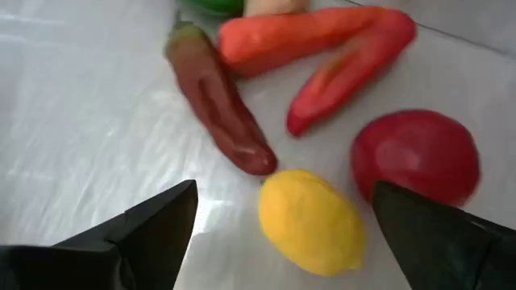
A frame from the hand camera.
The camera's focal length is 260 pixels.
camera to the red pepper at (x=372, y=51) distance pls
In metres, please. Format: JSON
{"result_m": 0.182}

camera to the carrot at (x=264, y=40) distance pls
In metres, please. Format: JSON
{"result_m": 0.187}

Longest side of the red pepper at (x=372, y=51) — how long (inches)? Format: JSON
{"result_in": 4.7}

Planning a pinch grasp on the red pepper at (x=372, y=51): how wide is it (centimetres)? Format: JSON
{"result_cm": 3.1}

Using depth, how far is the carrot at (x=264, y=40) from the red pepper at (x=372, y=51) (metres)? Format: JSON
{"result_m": 0.077}

